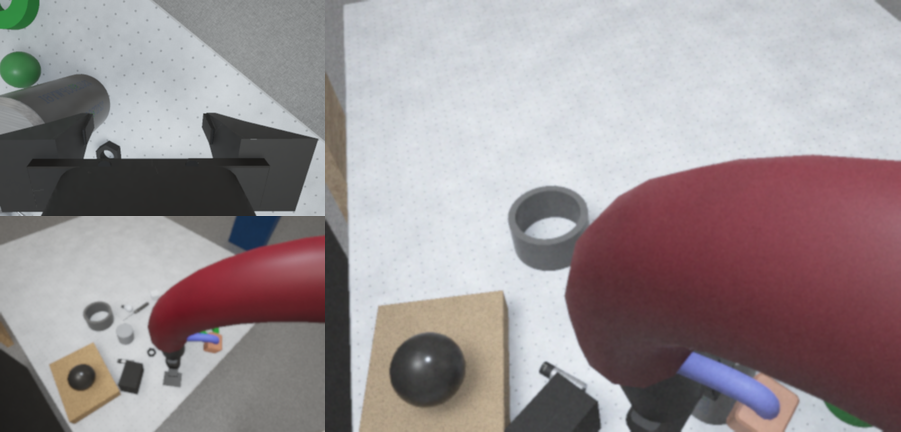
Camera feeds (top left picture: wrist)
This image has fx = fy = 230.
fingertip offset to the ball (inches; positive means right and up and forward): (-5.1, 0.4, 3.6)
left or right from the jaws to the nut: left
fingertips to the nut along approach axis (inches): 3.4
